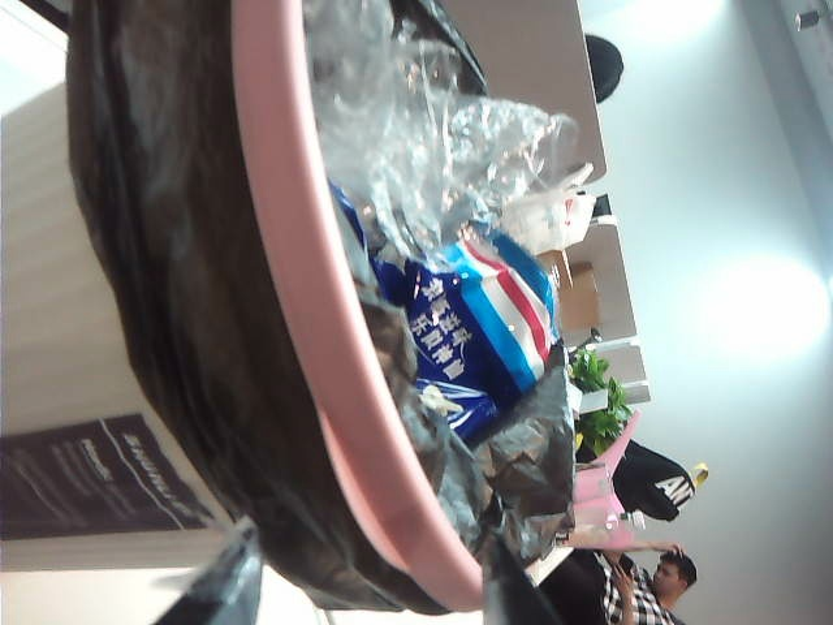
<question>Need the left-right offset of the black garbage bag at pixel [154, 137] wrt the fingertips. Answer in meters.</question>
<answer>0.048 meters left or so.</answer>
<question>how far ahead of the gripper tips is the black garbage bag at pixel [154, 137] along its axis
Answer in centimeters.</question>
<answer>About 6.1 centimeters, forward only.</answer>
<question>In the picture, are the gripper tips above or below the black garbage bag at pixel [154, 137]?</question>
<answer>The gripper tips appear below the black garbage bag at pixel [154, 137] in the picture.</answer>
